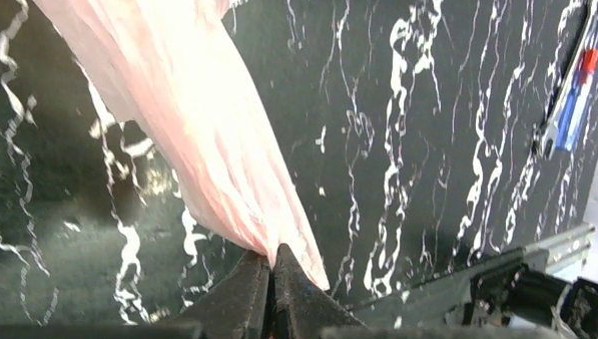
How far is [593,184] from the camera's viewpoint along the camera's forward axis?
718 millimetres

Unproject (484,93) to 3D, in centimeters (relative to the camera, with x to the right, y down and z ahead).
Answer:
(17.1, -6.9, 41.2)

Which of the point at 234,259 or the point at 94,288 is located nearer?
the point at 94,288

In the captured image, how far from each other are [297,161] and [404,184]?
0.391 feet

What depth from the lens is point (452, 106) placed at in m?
0.380

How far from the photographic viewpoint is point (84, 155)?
188 millimetres

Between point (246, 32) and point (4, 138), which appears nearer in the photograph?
point (4, 138)

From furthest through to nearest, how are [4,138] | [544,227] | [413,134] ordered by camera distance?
[544,227], [413,134], [4,138]

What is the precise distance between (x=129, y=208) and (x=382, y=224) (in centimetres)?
20.5

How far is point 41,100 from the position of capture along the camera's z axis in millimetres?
173

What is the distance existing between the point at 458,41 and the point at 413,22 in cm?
6.4

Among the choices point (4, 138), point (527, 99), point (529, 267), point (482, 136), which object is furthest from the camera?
point (529, 267)

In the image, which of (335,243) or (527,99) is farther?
(527,99)

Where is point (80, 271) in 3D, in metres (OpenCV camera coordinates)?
(-0.103, 0.048, 0.195)

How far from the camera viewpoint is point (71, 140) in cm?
18.3

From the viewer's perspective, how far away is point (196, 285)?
24.0 cm

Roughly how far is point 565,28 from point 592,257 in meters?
0.431

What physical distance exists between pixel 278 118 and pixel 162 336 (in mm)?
228

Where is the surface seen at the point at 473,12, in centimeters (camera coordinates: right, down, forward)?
(14.4, -12.9, 37.2)

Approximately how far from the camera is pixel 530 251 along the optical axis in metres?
0.573

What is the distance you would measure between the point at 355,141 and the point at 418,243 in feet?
0.444

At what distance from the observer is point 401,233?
0.367 m

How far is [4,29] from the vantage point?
0.528 ft
